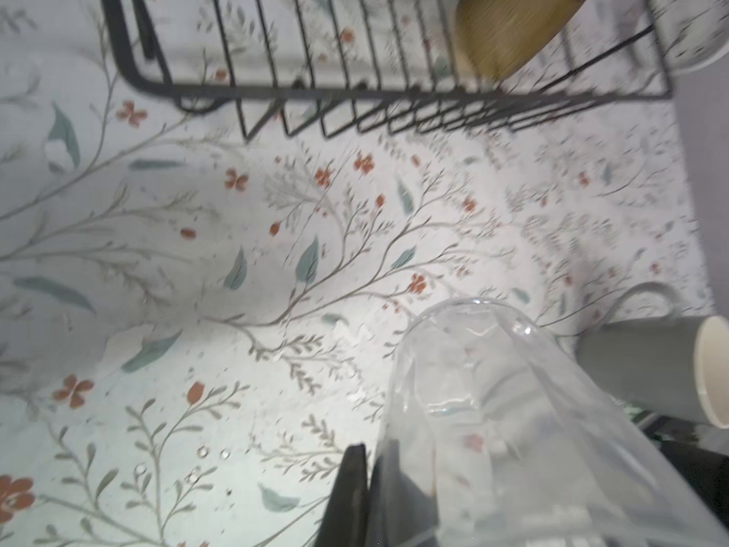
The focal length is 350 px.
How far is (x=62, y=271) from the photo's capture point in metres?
0.18

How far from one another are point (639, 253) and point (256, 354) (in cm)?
46.4

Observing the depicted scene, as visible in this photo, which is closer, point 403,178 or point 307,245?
point 307,245

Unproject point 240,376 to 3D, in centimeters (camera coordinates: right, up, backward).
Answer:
(-7.4, -5.7, -21.2)

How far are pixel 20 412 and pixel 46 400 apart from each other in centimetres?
1.0

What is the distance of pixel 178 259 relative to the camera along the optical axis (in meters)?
0.20

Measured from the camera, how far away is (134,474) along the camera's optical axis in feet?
0.61

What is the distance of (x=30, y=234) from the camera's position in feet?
0.58

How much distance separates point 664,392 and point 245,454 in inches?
12.53

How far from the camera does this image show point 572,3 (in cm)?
23.0

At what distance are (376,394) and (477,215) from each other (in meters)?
0.17

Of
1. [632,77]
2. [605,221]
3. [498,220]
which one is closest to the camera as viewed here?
[498,220]

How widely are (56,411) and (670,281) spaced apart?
0.62 meters

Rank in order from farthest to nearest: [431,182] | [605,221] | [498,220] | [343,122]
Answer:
[605,221]
[498,220]
[431,182]
[343,122]

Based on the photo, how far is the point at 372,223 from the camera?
0.851 feet

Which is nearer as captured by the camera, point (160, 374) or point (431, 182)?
point (160, 374)

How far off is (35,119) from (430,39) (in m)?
0.28

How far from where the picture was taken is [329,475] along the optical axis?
0.23 meters

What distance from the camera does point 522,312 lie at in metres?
0.32

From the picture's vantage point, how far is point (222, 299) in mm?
211

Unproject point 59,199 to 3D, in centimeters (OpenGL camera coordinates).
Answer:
(-15.5, 3.6, -18.3)

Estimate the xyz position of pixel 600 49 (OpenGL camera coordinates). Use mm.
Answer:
(303, 269, -427)

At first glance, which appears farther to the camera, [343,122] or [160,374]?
[343,122]
